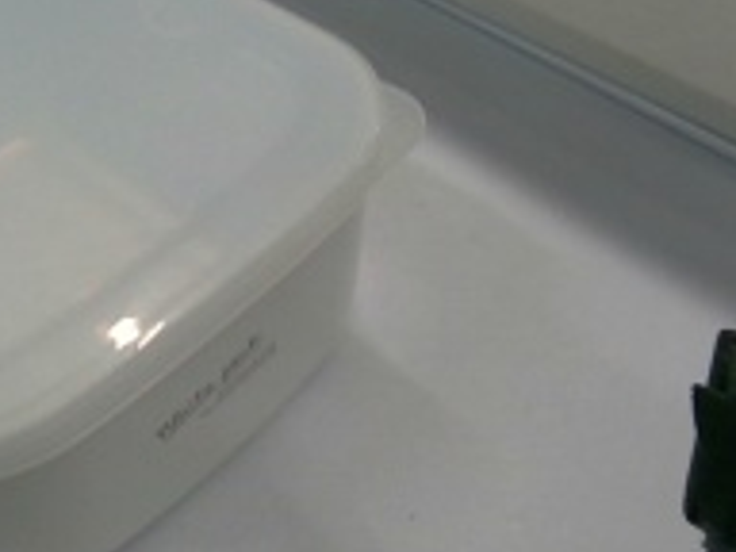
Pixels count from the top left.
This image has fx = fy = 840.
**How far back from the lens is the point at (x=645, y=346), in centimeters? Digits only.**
20.2

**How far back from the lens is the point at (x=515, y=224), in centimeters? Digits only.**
22.3

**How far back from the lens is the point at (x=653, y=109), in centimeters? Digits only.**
24.3

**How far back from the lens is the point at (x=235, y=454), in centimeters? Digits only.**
17.7

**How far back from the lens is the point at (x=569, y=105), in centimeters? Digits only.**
25.1

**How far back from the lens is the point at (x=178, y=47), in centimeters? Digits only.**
15.8

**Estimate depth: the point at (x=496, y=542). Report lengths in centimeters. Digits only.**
17.0

